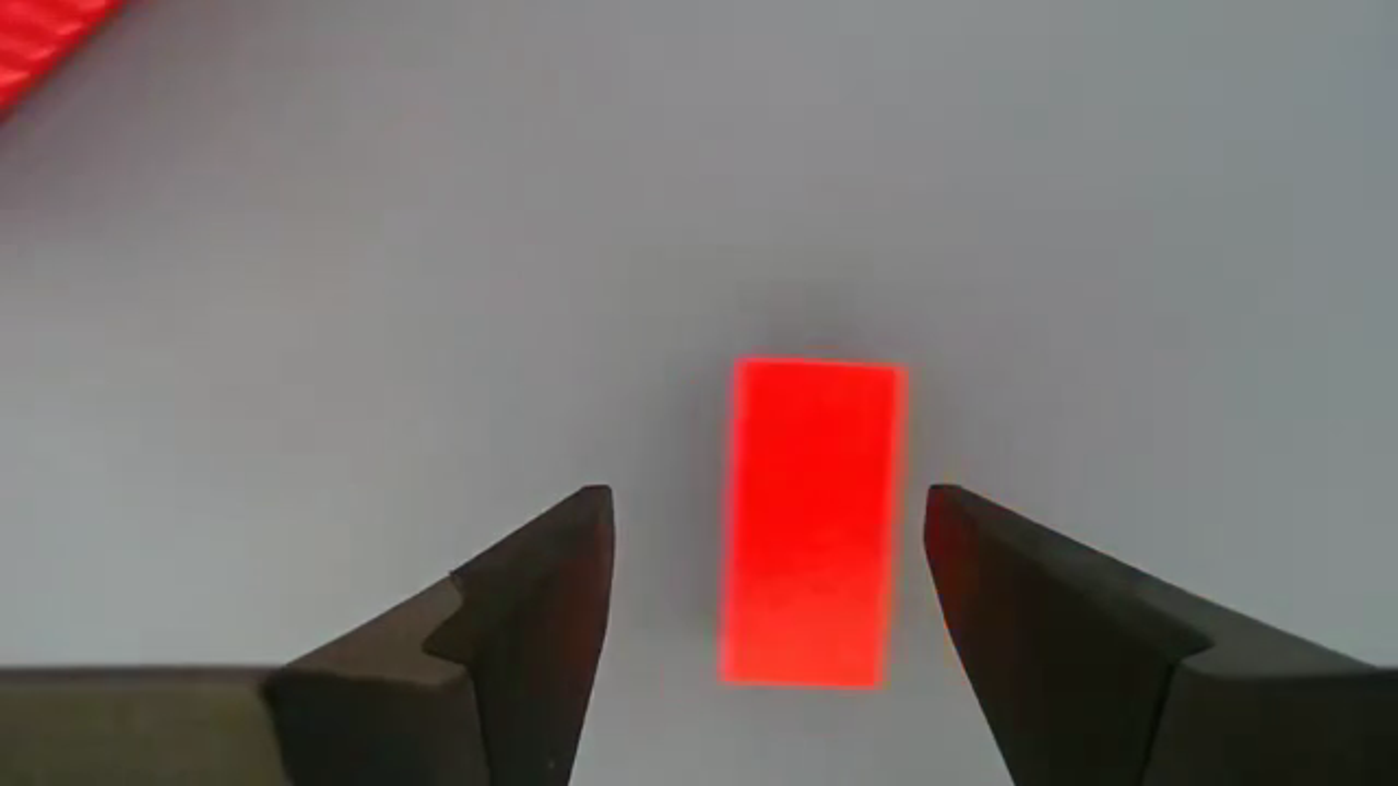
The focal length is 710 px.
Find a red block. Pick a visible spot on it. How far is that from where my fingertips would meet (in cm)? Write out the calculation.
Where the fingertips would meet: at (770, 524), depth ~ 11.0 cm
Red block: at (818, 407), depth ~ 12.6 cm
Forward = object depth - fingertip depth = 12.6 - 11.0 = 1.6 cm
Right of the fingertips ~ 1.0 cm
Down from the fingertips ~ -1.8 cm
Distance = sqrt(forward**2 + right**2 + down**2) = sqrt(1.6**2 + 1.0**2 + (-1.8)**2) = 2.6 cm
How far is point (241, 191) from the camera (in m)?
0.141
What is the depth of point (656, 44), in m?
0.138
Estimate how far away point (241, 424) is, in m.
0.145
